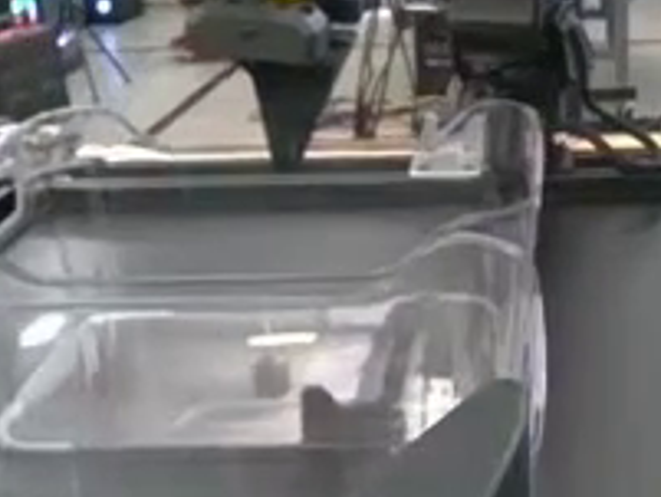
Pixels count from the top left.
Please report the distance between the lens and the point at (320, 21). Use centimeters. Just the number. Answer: 47.9
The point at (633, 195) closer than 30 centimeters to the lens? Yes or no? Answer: no
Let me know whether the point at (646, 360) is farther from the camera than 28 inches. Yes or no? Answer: no
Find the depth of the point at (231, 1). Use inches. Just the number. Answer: 18.7
